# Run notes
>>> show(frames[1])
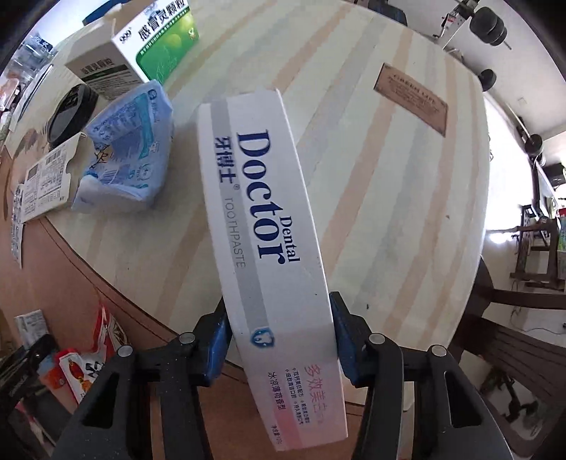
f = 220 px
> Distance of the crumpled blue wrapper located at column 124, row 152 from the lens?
12.4 cm
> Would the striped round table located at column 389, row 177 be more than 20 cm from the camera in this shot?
no
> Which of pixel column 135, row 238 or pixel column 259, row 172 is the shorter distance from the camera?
pixel column 259, row 172
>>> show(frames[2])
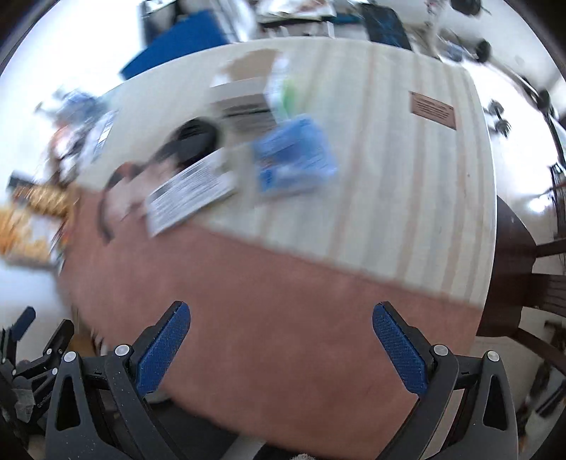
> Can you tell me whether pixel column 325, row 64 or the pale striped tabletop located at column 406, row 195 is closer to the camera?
the pale striped tabletop located at column 406, row 195
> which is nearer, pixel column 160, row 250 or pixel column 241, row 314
pixel column 241, row 314
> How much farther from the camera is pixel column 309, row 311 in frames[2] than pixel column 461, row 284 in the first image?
10.0 cm
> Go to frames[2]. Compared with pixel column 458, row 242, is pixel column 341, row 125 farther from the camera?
yes
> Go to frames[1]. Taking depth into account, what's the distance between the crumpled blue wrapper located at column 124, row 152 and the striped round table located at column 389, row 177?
19.5 cm
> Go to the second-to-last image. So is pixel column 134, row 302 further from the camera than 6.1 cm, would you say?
yes
